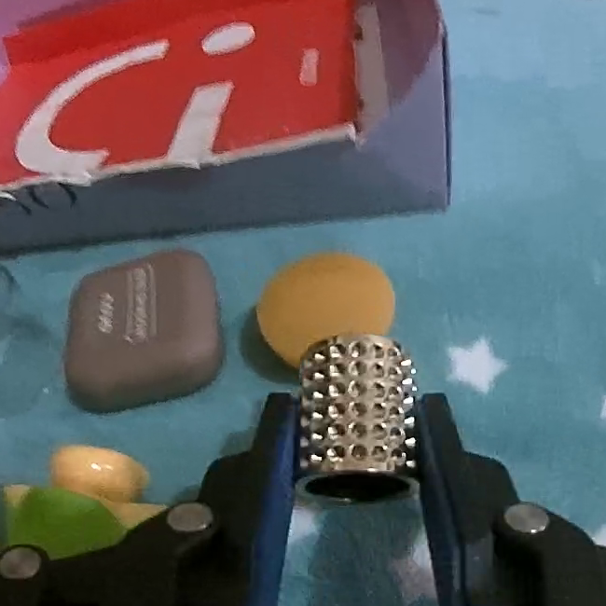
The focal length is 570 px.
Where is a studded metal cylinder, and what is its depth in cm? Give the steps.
Position in the image: (357, 383)
Edge pixels: (299, 414), (413, 416)
Size in pixels = sqrt((413 - 299)**2 + (416 - 414)**2) = 114 px
Actual size ~ 2.3 cm
Depth = focal length * actual size / size in pixels = 570 * 2.3 / 114 = 11.5 cm
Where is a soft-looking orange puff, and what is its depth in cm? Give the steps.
Position in the image: (324, 305)
Edge pixels: (256, 329), (389, 278)
Size in pixels = sqrt((389 - 256)**2 + (329 - 278)**2) = 142 px
Actual size ~ 3.9 cm
Depth = focal length * actual size / size in pixels = 570 * 3.9 / 142 = 15.7 cm
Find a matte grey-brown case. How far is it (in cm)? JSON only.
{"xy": [143, 333], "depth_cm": 15.2}
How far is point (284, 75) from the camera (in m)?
0.277
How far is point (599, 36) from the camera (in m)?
0.288
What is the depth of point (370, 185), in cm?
18.4
